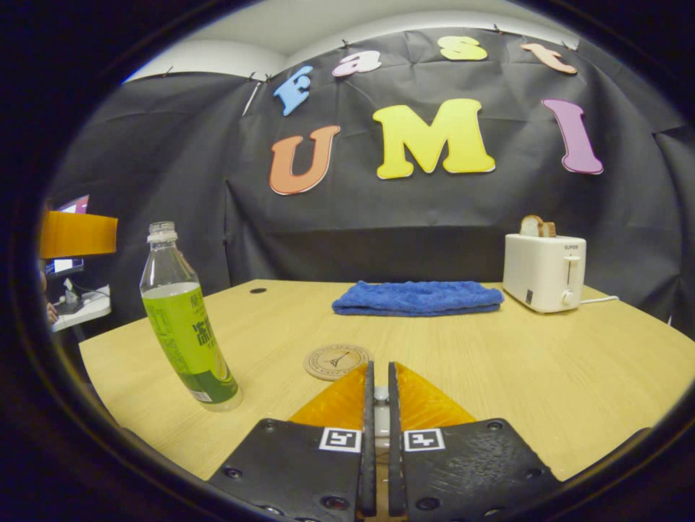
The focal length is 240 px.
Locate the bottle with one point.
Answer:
[185,318]

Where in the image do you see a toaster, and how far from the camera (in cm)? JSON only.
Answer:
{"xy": [544, 271], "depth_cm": 30.4}

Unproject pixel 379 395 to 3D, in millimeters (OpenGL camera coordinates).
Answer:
(14, -79, -102)

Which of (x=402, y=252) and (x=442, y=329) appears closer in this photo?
(x=442, y=329)

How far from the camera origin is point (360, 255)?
70.2 cm

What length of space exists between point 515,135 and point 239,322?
885mm

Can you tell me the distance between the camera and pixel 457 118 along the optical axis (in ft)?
1.72

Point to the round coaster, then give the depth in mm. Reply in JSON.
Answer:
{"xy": [337, 362], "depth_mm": 270}

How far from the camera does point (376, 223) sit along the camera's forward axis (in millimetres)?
667

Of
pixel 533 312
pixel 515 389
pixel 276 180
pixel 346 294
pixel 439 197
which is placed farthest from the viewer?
pixel 276 180

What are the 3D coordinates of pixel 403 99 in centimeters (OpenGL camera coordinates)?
(16.3, 63.1, -60.3)

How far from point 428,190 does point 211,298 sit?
0.75m

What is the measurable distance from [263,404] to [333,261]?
1.898 feet

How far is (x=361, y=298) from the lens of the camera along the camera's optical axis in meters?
0.49

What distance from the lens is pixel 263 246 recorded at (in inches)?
34.17

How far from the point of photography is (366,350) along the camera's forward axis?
0.30 meters

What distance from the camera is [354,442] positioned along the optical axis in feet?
0.19

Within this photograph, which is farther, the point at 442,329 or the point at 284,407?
the point at 442,329

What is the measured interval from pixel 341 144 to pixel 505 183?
54.1cm

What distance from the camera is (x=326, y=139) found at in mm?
738
